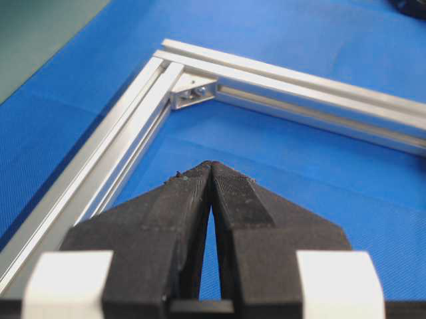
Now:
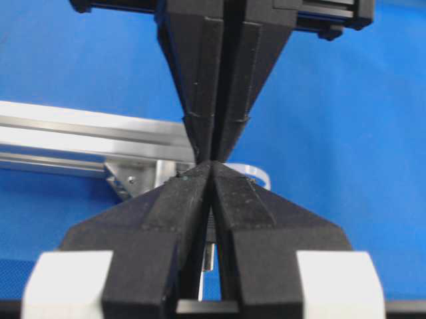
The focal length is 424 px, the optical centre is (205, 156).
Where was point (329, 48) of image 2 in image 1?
out of view
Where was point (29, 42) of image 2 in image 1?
[347, 58]
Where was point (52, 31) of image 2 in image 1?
[362, 52]
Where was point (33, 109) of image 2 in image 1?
[380, 95]
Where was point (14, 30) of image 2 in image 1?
[335, 49]
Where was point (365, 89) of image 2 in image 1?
out of view
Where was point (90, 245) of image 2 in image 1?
on the gripper
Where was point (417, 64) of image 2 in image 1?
out of view
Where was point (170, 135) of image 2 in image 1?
out of view
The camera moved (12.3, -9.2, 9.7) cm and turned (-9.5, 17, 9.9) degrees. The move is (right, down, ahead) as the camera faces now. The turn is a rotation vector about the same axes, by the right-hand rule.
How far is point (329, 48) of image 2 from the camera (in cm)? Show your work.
Match in image 1: out of view, so can't triangulate
Depth by eye ~ 36.8 cm
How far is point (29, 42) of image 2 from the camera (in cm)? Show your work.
Match in image 1: (347, 58)
Lens distortion: small
Without the rotation = (347, 58) rotated by (9.5, -17, -9.9) degrees = (196, -26)
Shift in x = 196 - 29 = 167 px
Pixels from centre = 196 - 205 = -9 px
Depth = (focal length * move right - pixels from centre * move ahead) / shift = (424 * 12.3 - (-9) * 9.7) / 167 = (5215.2 - (-87.3)) / 167 = 5302.5 / 167 = 31.8 cm
